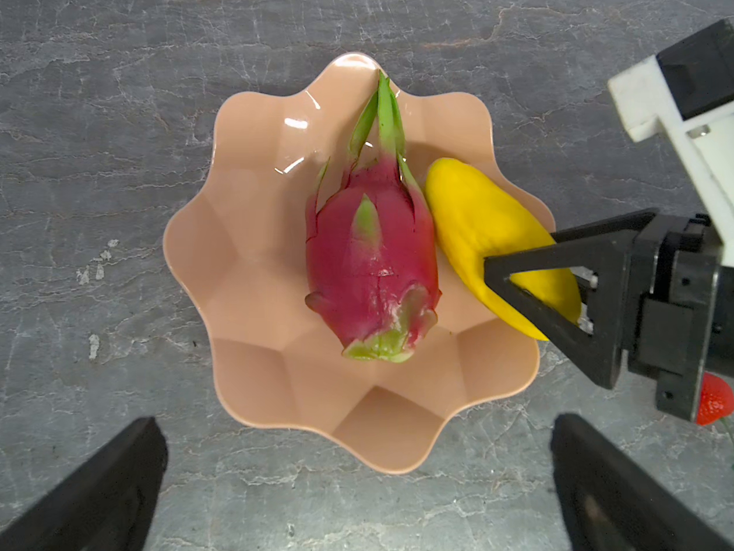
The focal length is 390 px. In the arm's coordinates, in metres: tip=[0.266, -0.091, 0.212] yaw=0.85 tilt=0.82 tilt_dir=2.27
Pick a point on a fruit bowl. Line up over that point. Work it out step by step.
Fruit bowl: pixel (285, 379)
Going straight down, the gripper lands at: (301, 400)
Offset right in the image: about -0.009 m
Offset up in the image: about 0.011 m
Image right, in the arm's axes = (cos(yaw), sin(yaw)) = (cos(0.85), sin(0.85)) = (0.660, 0.751)
Image up, in the arm's axes = (-sin(yaw), cos(yaw)) = (-0.751, 0.660)
Move = offset right * image right + offset up * image up = -0.009 * (0.660, 0.751) + 0.011 * (-0.751, 0.660) = (-0.014, 0.001) m
Target = tip + move = (0.266, -0.091) + (-0.014, 0.001) = (0.252, -0.090) m
Length of the move = sqrt((-0.014)^2 + 0.001^2) = 0.014 m
Lined up already (within 0.02 m)? 0.014 < 0.02, so yes
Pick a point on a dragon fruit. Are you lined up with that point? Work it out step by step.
Dragon fruit: pixel (370, 234)
Going straight down, the gripper lands at: (301, 400)
Offset right in the image: about 0.036 m
Offset up in the image: about 0.086 m
Image right, in the arm's axes = (cos(yaw), sin(yaw)) = (cos(0.85), sin(0.85)) = (0.660, 0.751)
Image up, in the arm's axes = (-sin(yaw), cos(yaw)) = (-0.751, 0.660)
Move = offset right * image right + offset up * image up = 0.036 * (0.660, 0.751) + 0.086 * (-0.751, 0.660) = (-0.041, 0.084) m
Target = tip + move = (0.266, -0.091) + (-0.041, 0.084) = (0.225, -0.007) m
Length of the move = sqrt((-0.041)^2 + 0.084^2) = 0.093 m
Lined up (within 0.02 m)? 0.093 >= 0.02, so no
